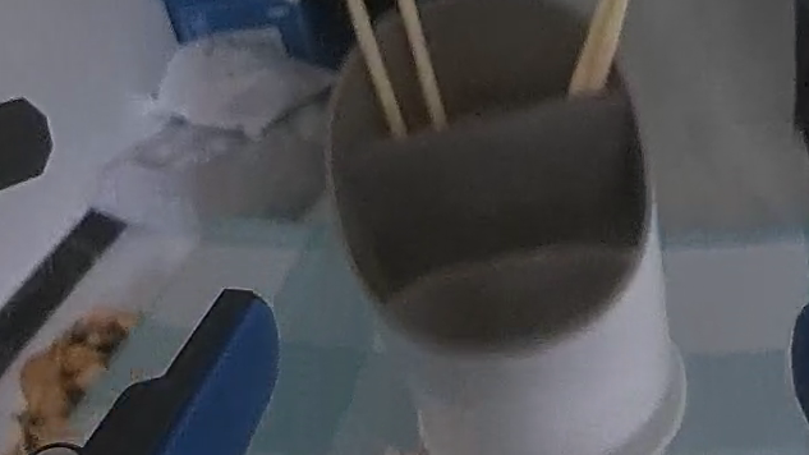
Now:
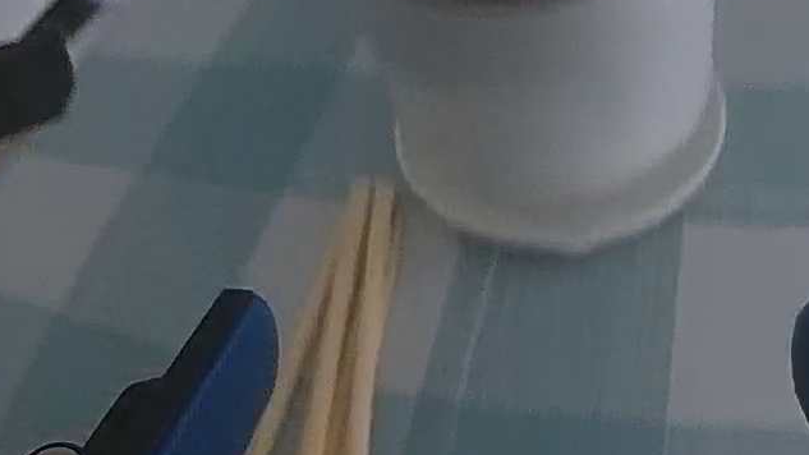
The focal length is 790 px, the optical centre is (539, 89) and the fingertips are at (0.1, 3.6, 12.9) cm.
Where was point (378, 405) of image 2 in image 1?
out of view
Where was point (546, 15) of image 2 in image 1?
[529, 356]
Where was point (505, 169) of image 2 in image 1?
[506, 453]
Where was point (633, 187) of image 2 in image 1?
out of view
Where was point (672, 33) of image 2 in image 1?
[633, 350]
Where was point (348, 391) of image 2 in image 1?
out of view
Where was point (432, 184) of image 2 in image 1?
out of view
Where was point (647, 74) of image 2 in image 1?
[614, 381]
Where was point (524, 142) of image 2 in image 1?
[519, 435]
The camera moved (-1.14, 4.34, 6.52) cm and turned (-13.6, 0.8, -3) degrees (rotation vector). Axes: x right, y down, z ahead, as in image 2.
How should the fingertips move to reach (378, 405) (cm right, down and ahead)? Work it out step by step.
Same point in image 1: out of view, so can't triangulate
Estimated depth ≈ 21.5 cm
Right of the camera ≈ -4.7 cm
Down from the camera ≈ 9.3 cm
Offset = (right, down, depth) - fingertips = (-4.7, 9.3, 21.5) - (0.1, 3.6, 12.9) = (-4.8, 5.7, 8.6) cm
Would closing now pinch that exact spot? no
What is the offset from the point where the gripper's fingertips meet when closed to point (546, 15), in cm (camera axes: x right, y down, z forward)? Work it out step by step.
Same point in image 1: (529, 356)
Lens distortion: too large to triangulate
Estimated depth ≈ 18.4 cm
Right of the camera = (x - centre x) * depth / focal length = (546 - 539) * 18.4 / 790 = 0.2 cm
Down from the camera = (y - centre y) * depth / focal length = (15 - 89) * 18.4 / 790 = -1.7 cm
Offset = (right, down, depth) - fingertips = (0.2, -1.7, 18.4) - (0.1, 3.6, 12.9) = (0.1, -5.3, 5.5) cm
Would closing now pinch that exact spot? no
